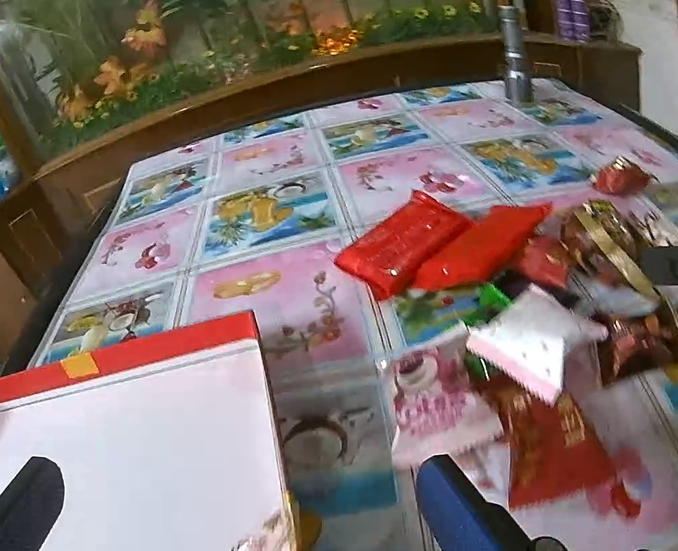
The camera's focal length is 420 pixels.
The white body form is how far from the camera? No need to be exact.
I can't spot any white body form.

Is point column 71, row 496 less than 9cm out from the lens?
no

how far away is the red-and-gold packet near column 553, row 449 from the camera in this shot
No need to be exact.
I'd estimate 16cm.

Need depth of the white dotted packet from the camera. No need to be exact.
It's roughly 18cm from the lens.

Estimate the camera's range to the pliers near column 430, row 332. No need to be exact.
No pliers in view, so I can't say.

